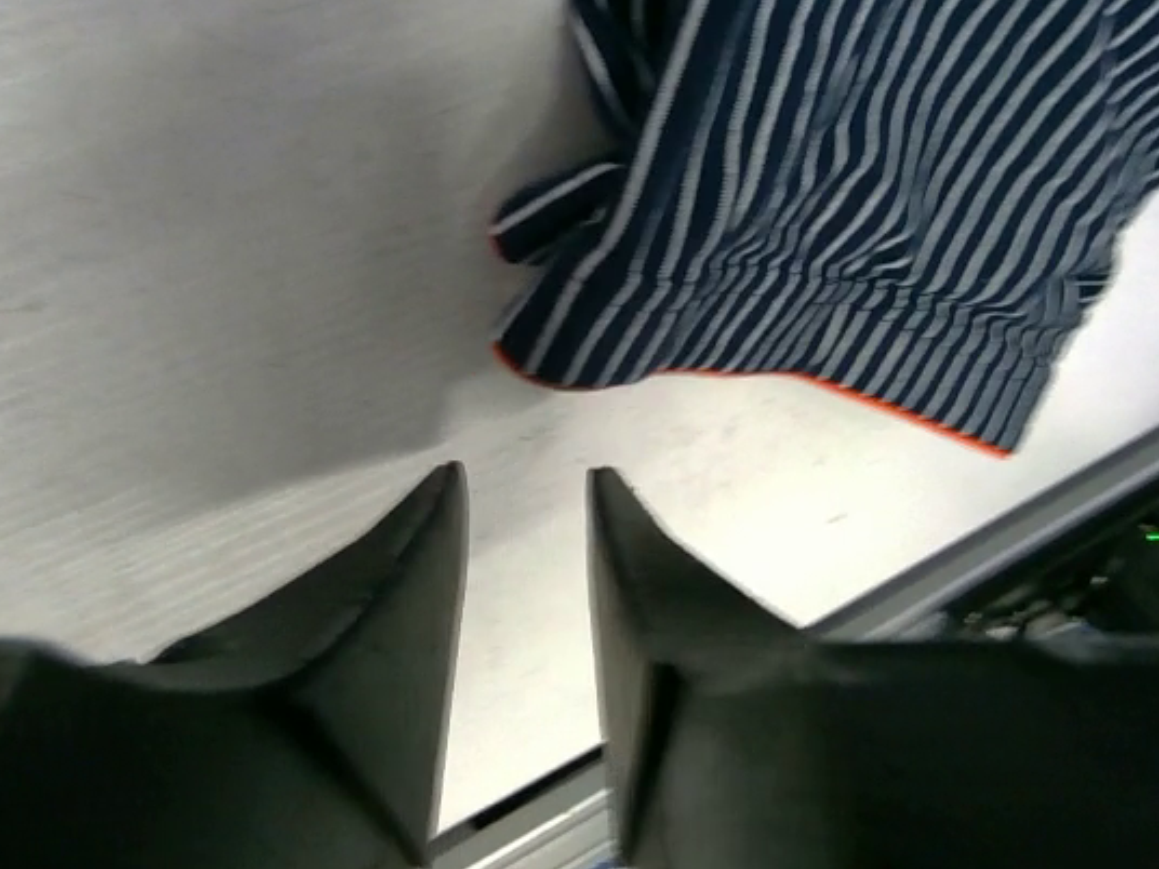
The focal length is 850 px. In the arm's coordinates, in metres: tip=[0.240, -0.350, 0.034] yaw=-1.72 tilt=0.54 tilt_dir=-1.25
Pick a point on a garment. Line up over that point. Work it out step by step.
Garment: pixel (900, 85)
Spot straight below the gripper: (494, 416)
Gap right in the image: about 0.077 m
Gap up in the image: about 0.054 m
Image right, in the arm's axes = (cos(yaw), sin(yaw)) = (cos(-1.72), sin(-1.72)) = (-0.149, -0.989)
Image up, in the arm's axes = (-sin(yaw), cos(yaw)) = (0.989, -0.149)
Move = gap right * image right + gap up * image up = 0.077 * (-0.149, -0.989) + 0.054 * (0.989, -0.149) = (0.042, -0.084) m
Goal = tip + move = (0.240, -0.350) + (0.042, -0.084) = (0.282, -0.434) m
Distance to move = sqrt(0.042^2 + (-0.084)^2) = 0.094 m
Lined up to begin with (within 0.02 m)? 0.094 >= 0.02, so no
